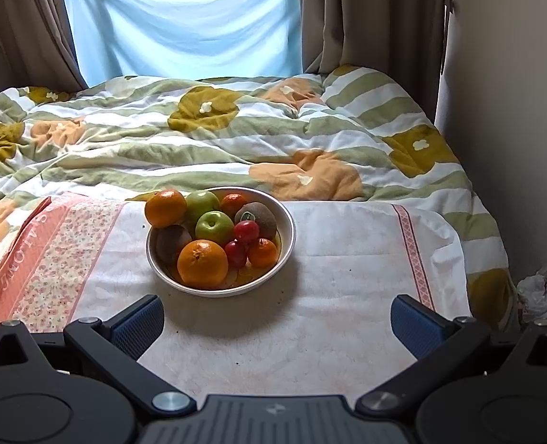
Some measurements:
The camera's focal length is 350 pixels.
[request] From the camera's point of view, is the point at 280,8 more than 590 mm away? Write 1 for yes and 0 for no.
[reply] 1
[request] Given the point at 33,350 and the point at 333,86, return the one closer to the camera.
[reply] point at 33,350
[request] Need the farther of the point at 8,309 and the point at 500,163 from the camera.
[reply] point at 500,163
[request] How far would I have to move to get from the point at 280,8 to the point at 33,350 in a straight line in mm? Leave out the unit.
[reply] 1665
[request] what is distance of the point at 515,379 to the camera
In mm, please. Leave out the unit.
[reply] 55
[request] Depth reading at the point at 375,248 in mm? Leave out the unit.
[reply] 483
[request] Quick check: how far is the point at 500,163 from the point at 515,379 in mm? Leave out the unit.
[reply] 1159
